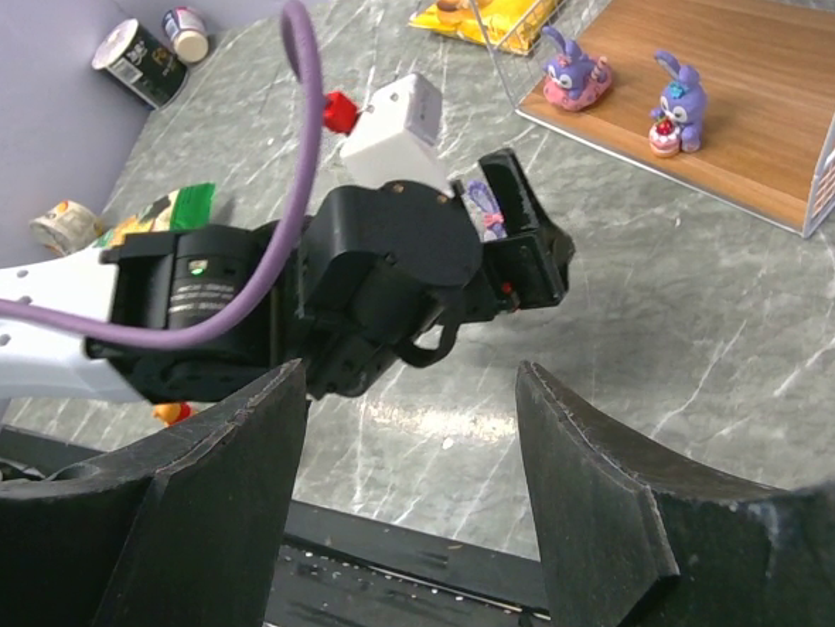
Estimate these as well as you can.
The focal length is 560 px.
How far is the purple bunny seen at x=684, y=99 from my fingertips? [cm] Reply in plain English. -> Close to 38.7 cm.
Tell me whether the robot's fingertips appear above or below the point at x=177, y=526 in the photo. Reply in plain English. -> The robot's fingertips appear above the point at x=177, y=526 in the photo.
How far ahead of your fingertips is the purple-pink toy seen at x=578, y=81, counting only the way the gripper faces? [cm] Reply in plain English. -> It's 39.4 cm.
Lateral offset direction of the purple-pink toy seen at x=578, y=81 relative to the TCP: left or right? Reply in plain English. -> The purple-pink toy seen at x=578, y=81? right.
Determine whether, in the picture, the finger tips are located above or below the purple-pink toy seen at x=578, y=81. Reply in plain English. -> The finger tips appear below the purple-pink toy seen at x=578, y=81 in the picture.
